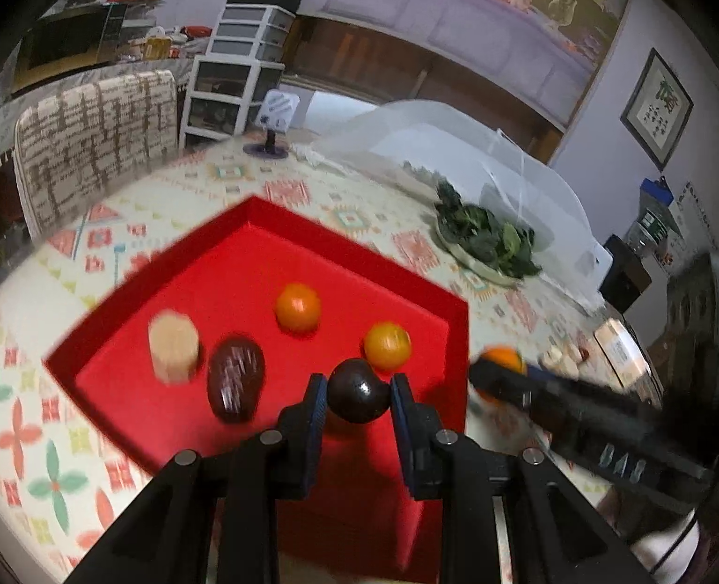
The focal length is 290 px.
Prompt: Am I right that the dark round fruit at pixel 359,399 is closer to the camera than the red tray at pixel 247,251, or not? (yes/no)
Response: yes

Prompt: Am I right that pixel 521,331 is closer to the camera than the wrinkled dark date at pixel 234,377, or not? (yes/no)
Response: no

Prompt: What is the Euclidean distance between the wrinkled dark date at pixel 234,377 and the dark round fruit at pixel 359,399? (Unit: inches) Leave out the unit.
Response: 2.7

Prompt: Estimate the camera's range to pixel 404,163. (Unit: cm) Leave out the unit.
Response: 49.3

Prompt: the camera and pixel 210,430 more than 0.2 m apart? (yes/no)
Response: no

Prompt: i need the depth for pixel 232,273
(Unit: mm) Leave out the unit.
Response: 217

